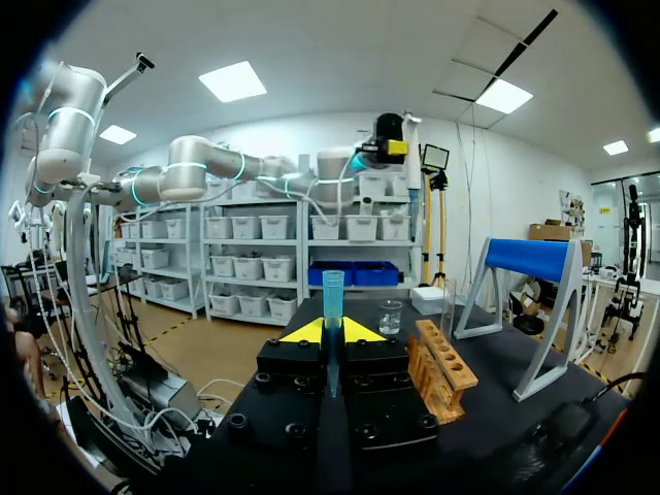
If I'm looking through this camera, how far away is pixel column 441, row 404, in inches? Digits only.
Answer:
9.3
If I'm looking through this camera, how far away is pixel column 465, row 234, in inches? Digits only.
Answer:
95.9
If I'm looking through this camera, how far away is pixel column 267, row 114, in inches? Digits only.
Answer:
98.9
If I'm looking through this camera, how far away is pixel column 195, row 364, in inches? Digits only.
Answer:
50.1
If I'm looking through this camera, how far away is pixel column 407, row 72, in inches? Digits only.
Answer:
63.3
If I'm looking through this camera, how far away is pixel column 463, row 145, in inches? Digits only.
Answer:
94.6
